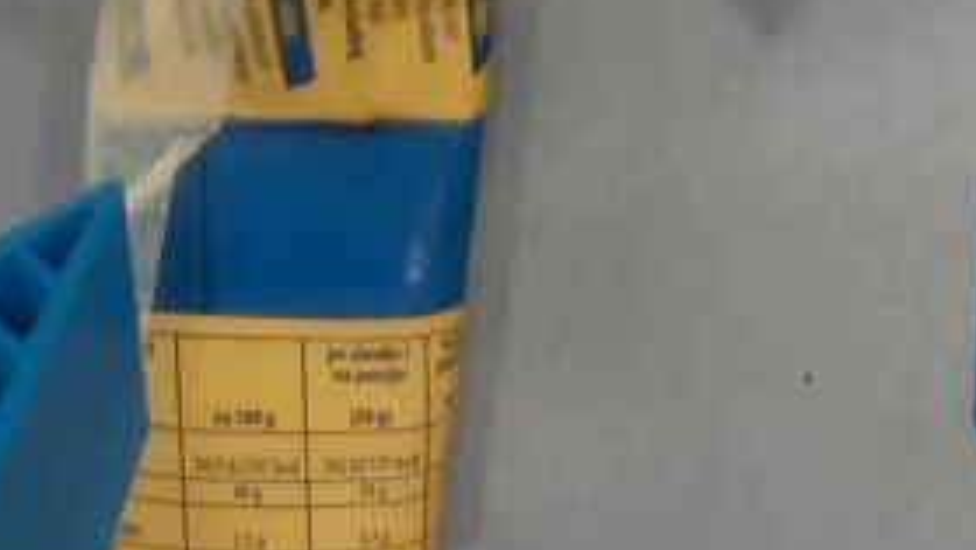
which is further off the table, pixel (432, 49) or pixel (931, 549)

Pixel (432, 49) is higher.

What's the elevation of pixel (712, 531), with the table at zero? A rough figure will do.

It's 0 cm up.

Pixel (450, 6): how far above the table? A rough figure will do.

Its height is 2 cm.

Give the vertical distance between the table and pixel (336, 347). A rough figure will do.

Its height is 3 cm.

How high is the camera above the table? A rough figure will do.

The camera is at 23 cm.

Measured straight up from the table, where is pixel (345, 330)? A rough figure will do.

Its height is 3 cm.

